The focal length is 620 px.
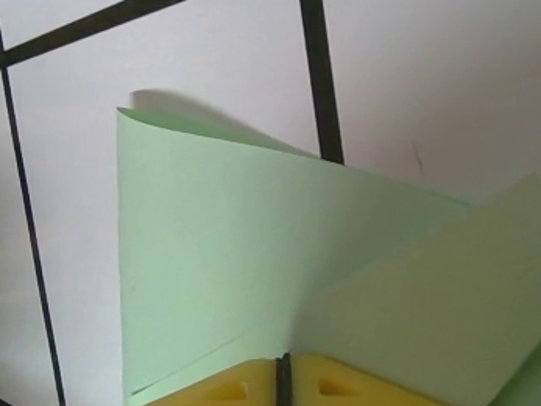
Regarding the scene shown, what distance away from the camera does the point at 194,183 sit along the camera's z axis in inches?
4.10

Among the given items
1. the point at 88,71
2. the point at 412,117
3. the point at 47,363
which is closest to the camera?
the point at 412,117

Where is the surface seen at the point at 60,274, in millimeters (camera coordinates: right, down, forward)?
(-51, 17, 150)

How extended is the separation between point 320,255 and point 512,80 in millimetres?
36

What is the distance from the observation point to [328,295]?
3.46 inches

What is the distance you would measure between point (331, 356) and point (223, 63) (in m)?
0.047

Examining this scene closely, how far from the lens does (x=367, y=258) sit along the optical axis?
82 millimetres

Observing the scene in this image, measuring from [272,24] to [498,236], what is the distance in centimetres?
4.2

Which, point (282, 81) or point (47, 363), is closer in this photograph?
point (282, 81)

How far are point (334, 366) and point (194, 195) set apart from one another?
0.037 metres

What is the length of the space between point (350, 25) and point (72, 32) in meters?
0.070

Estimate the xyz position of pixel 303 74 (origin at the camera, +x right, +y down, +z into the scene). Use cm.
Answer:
(0.5, -1.8, 8.4)

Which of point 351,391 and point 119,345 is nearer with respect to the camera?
point 351,391

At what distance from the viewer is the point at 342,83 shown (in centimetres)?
8.0

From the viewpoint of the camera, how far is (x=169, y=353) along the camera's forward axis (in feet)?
0.394

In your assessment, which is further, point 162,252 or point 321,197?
point 162,252

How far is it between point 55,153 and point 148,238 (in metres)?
0.038

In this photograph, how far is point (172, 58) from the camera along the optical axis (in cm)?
10.4

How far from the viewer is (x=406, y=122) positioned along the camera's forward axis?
75 millimetres

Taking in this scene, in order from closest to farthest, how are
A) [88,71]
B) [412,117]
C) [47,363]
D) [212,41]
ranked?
[412,117] → [212,41] → [88,71] → [47,363]

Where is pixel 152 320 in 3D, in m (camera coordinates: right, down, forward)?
(-0.023, 0.023, 0.122)

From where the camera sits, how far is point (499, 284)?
69 mm

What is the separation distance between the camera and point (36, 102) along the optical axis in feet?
0.464
